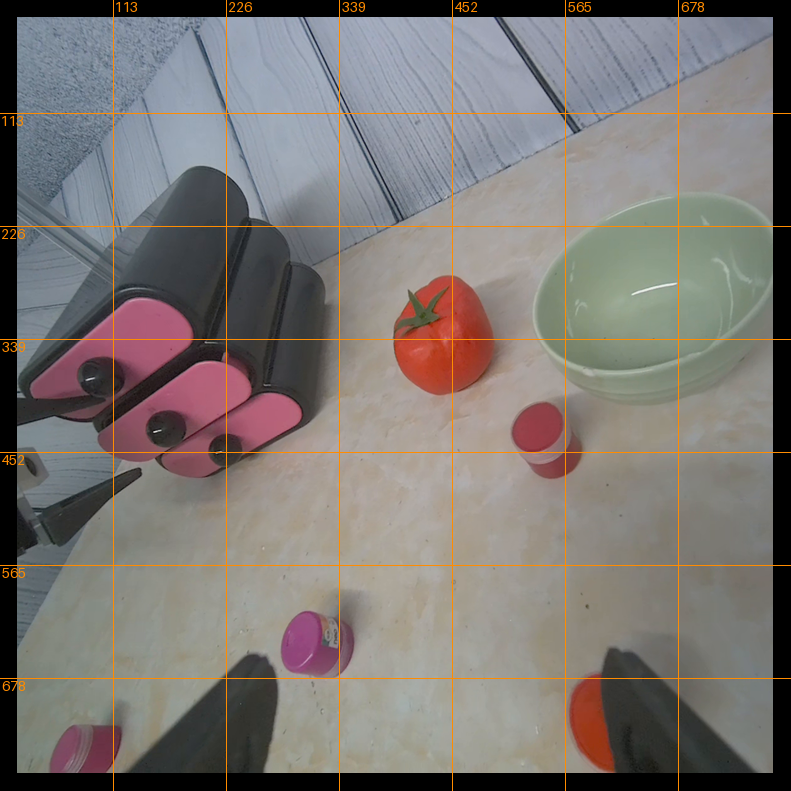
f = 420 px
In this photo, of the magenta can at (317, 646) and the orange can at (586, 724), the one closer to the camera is the orange can.
